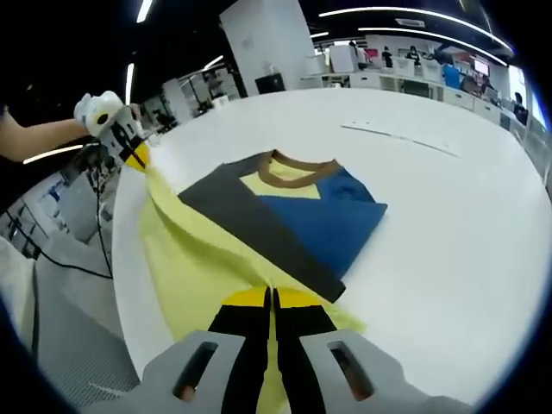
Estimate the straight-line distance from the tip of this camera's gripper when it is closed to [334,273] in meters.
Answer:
0.04

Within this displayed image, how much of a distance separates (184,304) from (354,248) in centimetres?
16.3

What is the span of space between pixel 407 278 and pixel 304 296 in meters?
0.11

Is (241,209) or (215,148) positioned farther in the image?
(215,148)

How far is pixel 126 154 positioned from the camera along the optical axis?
0.769ft

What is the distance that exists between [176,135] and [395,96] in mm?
1225

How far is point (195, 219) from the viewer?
8.03 inches

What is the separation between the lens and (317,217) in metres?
0.19

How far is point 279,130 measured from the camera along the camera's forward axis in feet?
1.49

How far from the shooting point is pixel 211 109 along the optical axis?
143.7 cm

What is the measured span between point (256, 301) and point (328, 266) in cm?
7.7

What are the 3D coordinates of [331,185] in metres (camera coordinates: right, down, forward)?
(0.076, -0.029, 0.226)

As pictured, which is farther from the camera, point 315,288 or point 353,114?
point 353,114

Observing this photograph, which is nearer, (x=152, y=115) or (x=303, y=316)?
(x=303, y=316)

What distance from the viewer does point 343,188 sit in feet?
0.70

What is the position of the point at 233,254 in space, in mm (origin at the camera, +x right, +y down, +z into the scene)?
(-35, 42, 156)

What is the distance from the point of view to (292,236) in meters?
0.18

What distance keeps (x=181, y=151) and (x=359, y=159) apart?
61.6 cm

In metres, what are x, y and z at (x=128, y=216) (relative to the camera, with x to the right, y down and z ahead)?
(-0.374, 0.023, 0.367)

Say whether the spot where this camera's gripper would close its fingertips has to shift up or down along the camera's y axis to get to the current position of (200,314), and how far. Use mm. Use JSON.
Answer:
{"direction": "down", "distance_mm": 36}

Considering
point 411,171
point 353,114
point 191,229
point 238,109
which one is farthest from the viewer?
point 238,109

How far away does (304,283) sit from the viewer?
13.8 centimetres

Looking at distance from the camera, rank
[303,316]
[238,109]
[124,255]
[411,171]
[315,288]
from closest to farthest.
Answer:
[303,316]
[315,288]
[411,171]
[124,255]
[238,109]

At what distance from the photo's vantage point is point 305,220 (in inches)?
7.67

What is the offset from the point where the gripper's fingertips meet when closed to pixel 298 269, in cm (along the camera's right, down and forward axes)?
(1.1, -0.1, 2.3)

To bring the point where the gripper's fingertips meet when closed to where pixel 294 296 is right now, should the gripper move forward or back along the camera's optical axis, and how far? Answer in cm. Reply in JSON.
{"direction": "back", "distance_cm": 3.1}

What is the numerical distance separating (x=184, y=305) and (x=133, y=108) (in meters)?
0.35
